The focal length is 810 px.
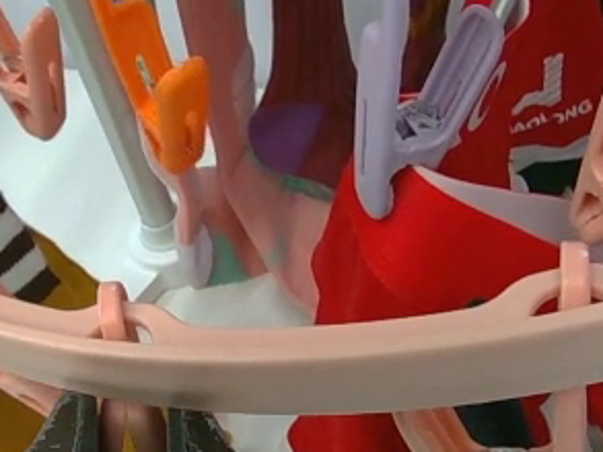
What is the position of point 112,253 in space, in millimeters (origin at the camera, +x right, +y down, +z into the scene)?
(-137, 20, 572)

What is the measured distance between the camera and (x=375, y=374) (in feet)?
0.388

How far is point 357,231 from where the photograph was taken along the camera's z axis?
0.226 m

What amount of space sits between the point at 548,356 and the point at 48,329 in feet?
0.245

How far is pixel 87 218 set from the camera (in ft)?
1.963

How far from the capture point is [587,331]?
0.374 ft

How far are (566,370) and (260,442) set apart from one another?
1.193 feet

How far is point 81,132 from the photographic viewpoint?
2.172 ft

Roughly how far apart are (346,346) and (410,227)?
0.332ft

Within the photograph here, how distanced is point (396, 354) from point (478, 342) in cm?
1.1

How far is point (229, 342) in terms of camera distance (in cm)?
11.9

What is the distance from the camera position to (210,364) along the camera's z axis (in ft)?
0.385

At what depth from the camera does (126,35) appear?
0.698ft

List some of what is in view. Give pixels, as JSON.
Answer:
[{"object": "round pink hanger", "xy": [326, 346]}]

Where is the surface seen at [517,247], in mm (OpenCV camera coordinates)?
(50, 6, 202)
